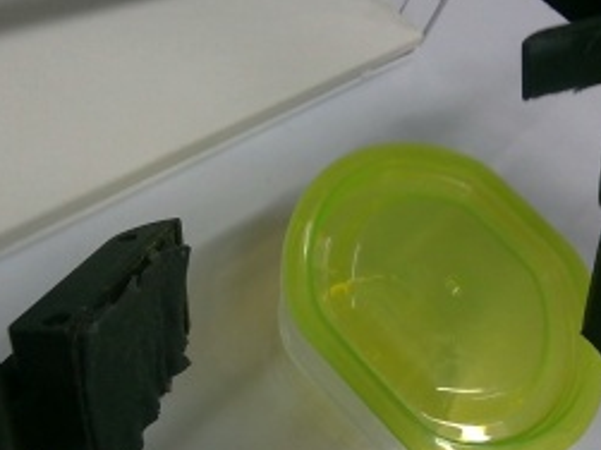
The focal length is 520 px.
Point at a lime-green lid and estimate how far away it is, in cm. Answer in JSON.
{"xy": [436, 278], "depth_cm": 15.9}
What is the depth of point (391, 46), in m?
0.297
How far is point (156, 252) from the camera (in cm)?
8.9
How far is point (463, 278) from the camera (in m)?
0.163
